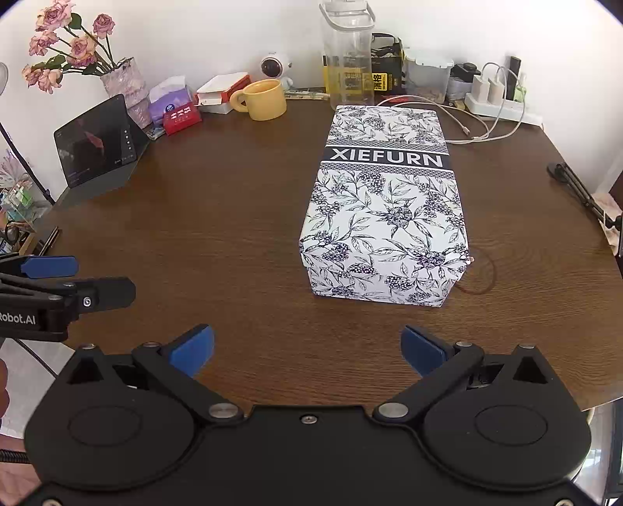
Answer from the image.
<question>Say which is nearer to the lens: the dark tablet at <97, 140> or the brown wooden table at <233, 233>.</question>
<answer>The closer one is the brown wooden table.</answer>
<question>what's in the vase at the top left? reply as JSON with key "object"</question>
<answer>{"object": "pink flowers"}</answer>
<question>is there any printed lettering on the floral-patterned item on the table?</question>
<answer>yes, it says XIEFURN</answer>
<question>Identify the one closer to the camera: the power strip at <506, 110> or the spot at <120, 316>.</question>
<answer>The spot at <120, 316> is the nearer one.</answer>
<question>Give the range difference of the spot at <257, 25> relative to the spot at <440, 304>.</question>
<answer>278 mm.</answer>
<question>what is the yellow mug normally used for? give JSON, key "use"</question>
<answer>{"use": "drinking hot drinks such as coffee or tea"}</answer>
